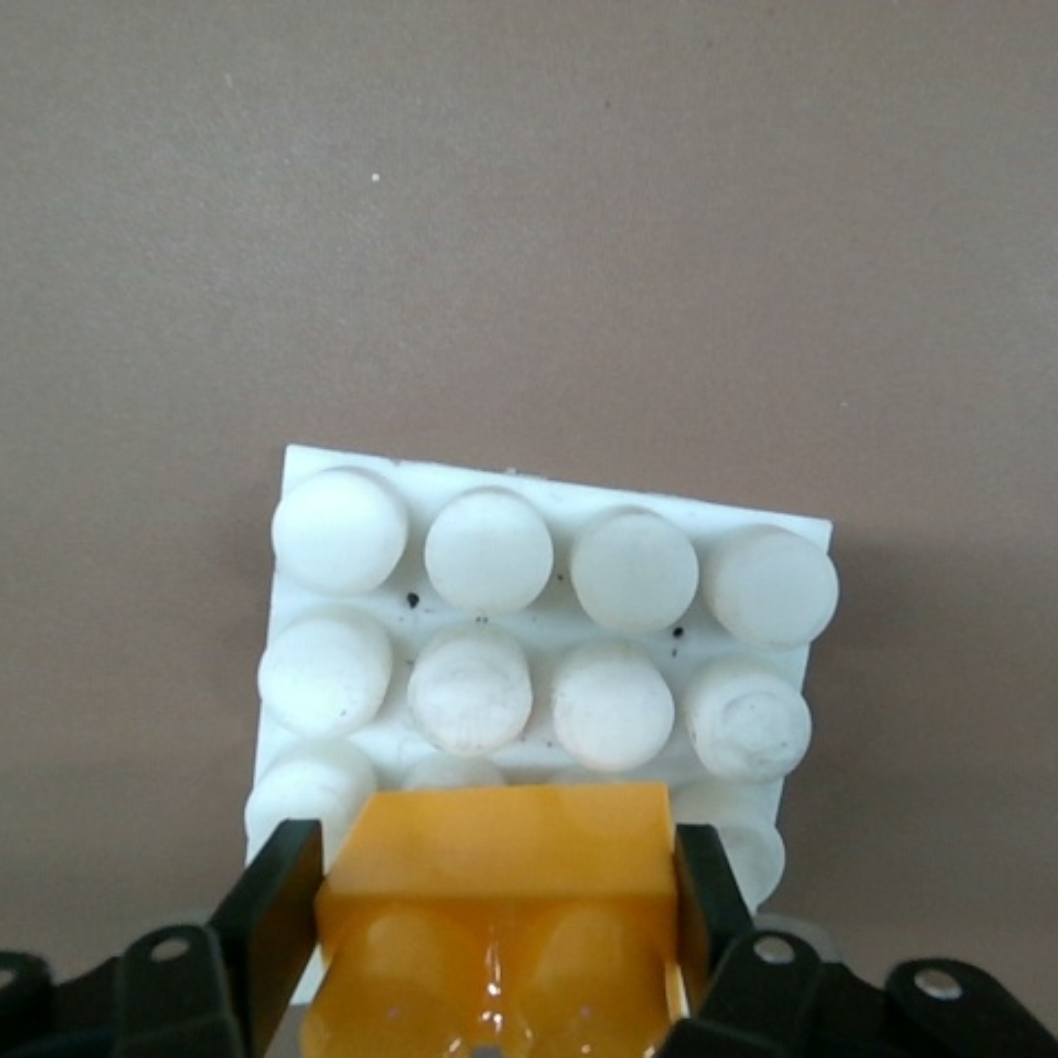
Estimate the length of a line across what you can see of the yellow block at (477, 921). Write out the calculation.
Actual size ≈ 5.9 cm
Edge pixels: (318, 921), (673, 921)
Size in the image = 673 − 318 = 355 px
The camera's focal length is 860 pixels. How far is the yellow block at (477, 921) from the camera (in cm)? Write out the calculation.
Depth = focal length × actual size ÷ size in the image = 860 × 5.9 ÷ 355 = 14.3 cm
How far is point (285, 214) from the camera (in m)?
0.189
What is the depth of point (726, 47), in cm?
19.0
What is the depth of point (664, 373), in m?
0.200
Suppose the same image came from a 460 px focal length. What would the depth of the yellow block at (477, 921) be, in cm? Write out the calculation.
Depth = focal length × actual size ÷ size in the image = 460 × 5.9 ÷ 355 = 7.6 cm
